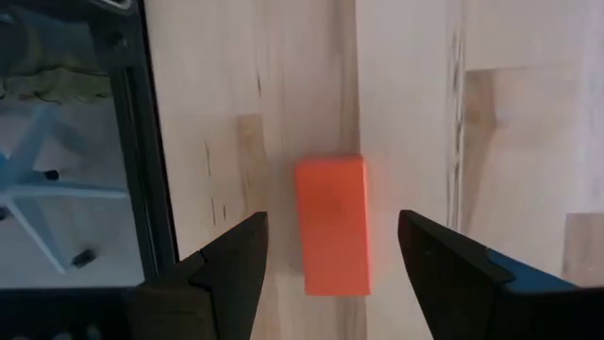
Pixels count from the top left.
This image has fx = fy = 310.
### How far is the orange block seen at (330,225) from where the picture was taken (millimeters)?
129 mm

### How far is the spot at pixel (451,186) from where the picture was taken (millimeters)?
133 mm

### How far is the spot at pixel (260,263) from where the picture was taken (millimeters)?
93 mm

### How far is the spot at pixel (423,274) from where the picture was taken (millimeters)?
87 mm

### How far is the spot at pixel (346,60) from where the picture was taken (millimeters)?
130 mm

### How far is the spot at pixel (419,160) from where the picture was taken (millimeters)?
133 mm

